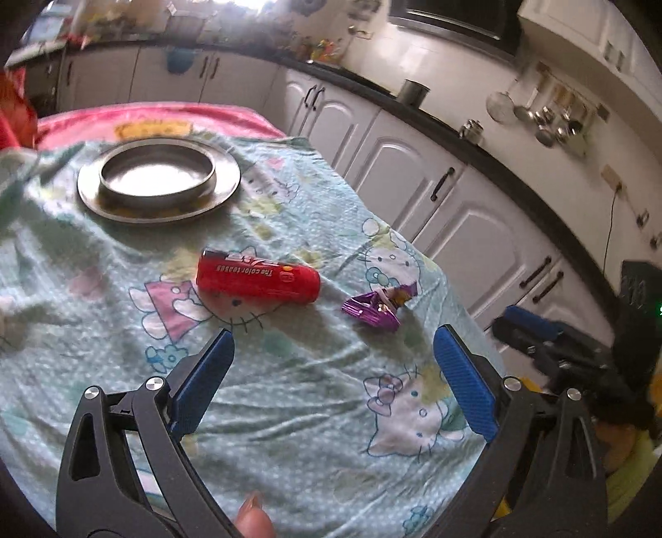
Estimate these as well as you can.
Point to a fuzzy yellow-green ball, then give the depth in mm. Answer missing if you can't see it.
missing
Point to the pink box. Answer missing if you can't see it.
missing
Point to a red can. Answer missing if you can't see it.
[259, 279]
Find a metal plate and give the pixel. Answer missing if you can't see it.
[232, 186]
